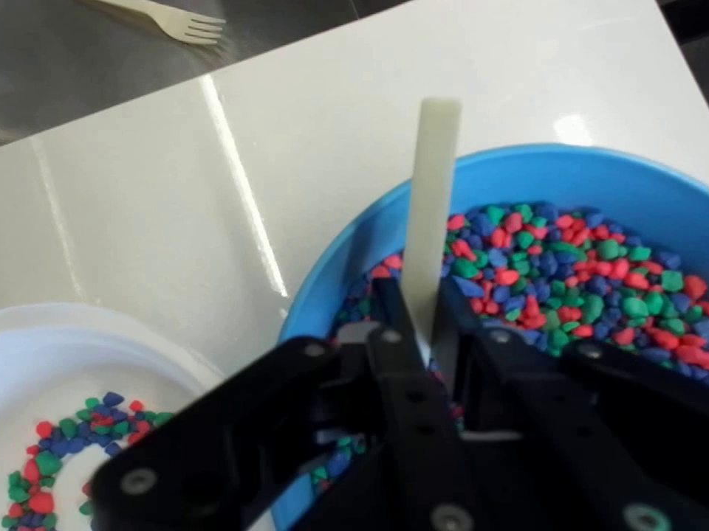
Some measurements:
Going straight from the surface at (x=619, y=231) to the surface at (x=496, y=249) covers 4.3 centimeters.
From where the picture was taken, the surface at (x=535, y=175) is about 18.4 centimeters away.
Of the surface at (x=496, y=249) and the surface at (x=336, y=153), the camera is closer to the surface at (x=496, y=249).
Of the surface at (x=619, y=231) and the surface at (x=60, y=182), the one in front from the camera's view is the surface at (x=619, y=231).
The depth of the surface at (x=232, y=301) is 22.9 centimeters.
